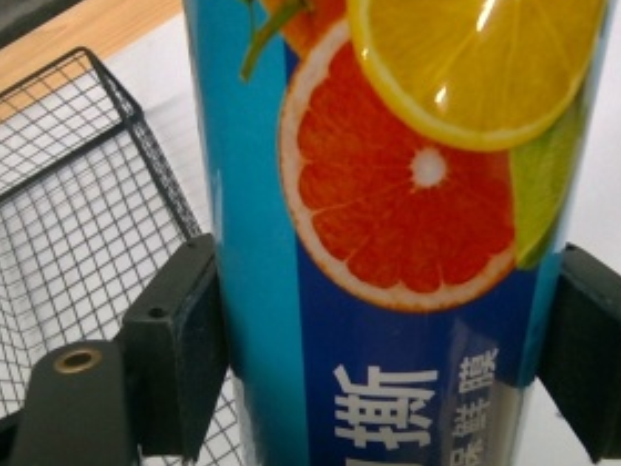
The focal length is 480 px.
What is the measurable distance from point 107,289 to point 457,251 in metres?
0.32

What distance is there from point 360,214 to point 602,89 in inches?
13.46

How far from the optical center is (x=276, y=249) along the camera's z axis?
0.06 metres

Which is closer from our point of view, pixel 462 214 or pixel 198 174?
pixel 462 214

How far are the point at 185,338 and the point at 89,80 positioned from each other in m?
0.39

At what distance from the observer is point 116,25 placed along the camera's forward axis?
42.3 cm

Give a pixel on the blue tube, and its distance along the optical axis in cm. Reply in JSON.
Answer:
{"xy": [398, 225], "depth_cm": 5.8}

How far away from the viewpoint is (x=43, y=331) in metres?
0.34

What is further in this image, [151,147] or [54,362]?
[151,147]

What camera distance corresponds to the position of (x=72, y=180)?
0.37 metres

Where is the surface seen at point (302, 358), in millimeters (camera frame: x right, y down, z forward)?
(-1, 18, 68)

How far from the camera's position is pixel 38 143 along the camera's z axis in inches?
15.10

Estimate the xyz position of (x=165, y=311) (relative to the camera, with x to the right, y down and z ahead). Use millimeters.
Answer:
(-21, 12, 71)

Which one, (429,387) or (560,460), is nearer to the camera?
(429,387)

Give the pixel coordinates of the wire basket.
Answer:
[21, 225]

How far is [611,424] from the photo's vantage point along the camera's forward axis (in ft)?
0.23

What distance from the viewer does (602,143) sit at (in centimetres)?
31.2

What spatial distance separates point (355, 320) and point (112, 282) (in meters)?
0.31

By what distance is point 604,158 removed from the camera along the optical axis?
30.9cm
